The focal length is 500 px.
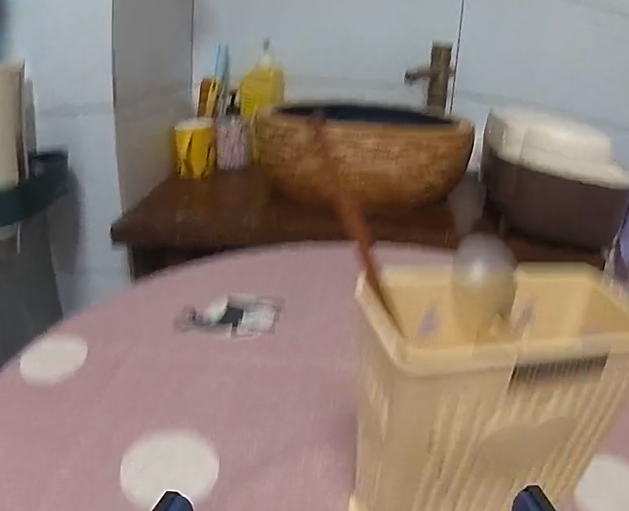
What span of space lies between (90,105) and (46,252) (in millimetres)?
278

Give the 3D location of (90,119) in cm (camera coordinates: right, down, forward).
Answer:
(-36.5, -23.8, 74.4)

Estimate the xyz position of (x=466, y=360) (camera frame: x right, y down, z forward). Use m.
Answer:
(0.055, 0.037, 0.172)

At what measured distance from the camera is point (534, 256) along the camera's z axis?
2.309 feet

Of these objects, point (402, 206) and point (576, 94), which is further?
point (576, 94)

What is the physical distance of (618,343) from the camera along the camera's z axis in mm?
186

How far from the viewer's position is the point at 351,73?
3.525 feet

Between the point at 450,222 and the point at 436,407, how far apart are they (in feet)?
2.01

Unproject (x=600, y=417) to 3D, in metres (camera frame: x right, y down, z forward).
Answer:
(0.142, 0.075, 0.209)

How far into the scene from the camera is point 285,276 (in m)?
0.57

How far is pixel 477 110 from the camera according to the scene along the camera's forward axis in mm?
1084

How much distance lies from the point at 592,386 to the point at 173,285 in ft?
1.50

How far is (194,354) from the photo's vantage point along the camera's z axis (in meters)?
0.43

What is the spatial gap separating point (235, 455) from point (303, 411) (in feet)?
0.22

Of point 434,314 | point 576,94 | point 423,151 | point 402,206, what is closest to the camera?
point 434,314

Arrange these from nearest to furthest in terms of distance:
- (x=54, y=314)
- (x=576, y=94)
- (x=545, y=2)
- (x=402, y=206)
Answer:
(x=402, y=206)
(x=54, y=314)
(x=545, y=2)
(x=576, y=94)

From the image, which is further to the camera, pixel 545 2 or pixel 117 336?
pixel 545 2

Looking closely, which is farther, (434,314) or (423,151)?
(423,151)

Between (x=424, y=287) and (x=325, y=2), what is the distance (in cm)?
97.0

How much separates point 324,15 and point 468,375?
1032 mm

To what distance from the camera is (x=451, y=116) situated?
915 mm

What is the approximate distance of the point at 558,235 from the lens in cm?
69.1

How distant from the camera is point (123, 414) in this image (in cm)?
35.6
